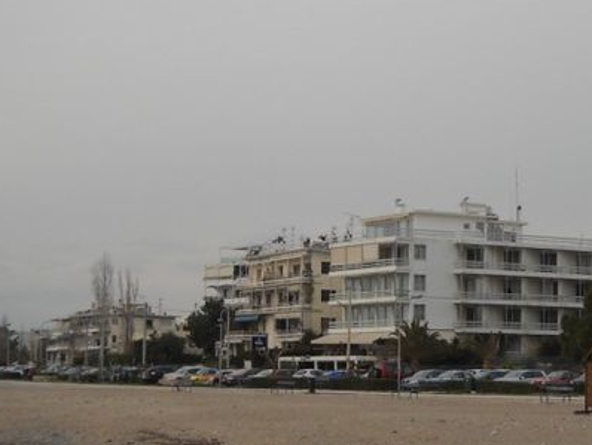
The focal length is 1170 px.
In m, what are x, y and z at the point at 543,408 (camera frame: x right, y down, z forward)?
(10.21, 7.69, 47.35)

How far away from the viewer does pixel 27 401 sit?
68378mm

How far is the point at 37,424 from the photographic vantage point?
4511 cm

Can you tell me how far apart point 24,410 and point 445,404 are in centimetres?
2019

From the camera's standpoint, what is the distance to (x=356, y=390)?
3053 inches

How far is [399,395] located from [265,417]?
82.4 feet

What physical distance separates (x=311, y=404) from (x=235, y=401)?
642 cm

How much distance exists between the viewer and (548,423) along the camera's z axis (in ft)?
117

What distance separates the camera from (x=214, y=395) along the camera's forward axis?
230ft

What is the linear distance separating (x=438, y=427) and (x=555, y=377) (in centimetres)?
3647

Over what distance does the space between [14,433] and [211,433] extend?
929 centimetres

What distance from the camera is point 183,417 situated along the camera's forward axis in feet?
147

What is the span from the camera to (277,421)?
39592 mm

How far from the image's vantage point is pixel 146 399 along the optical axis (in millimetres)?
64768

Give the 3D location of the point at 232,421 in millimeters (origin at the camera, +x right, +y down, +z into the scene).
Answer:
(-2175, 6939, 40777)

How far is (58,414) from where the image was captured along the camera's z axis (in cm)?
5183

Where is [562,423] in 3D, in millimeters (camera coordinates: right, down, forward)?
(8265, 6240, 35495)
